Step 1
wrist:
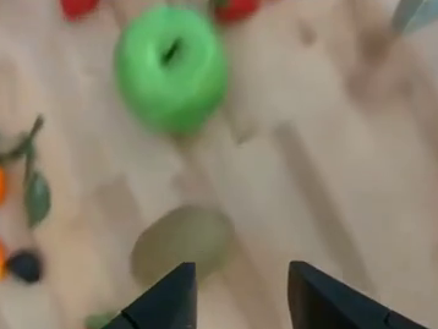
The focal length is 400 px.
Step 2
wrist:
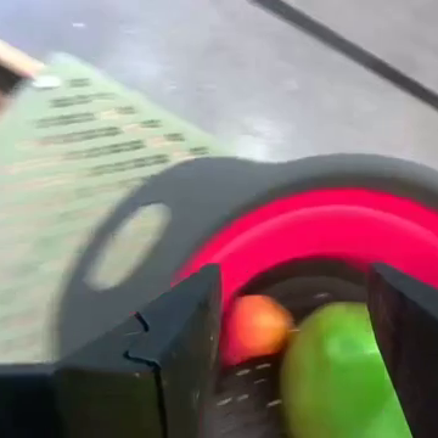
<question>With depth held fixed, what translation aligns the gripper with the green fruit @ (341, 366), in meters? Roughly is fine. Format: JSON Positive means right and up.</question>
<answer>{"right_m": 0.02, "up_m": -0.05}</answer>
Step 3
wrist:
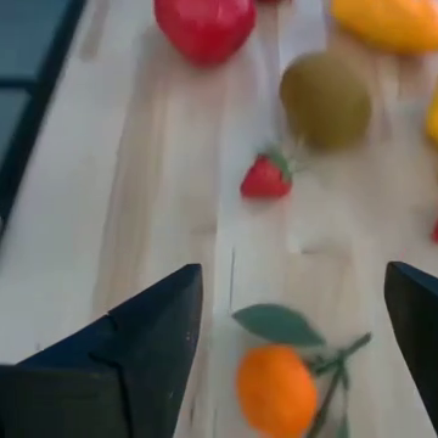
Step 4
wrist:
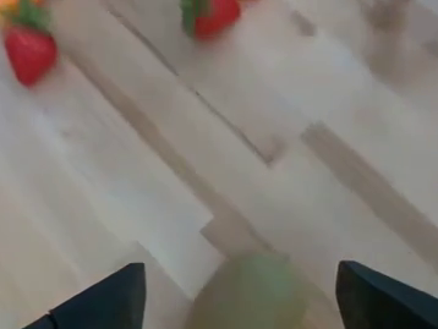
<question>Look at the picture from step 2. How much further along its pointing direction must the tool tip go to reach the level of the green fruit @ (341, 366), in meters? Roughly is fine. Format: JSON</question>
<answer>{"estimate_m": 0.02}</answer>
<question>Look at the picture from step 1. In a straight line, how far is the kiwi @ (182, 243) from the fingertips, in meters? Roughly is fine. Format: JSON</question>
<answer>{"estimate_m": 0.15}</answer>
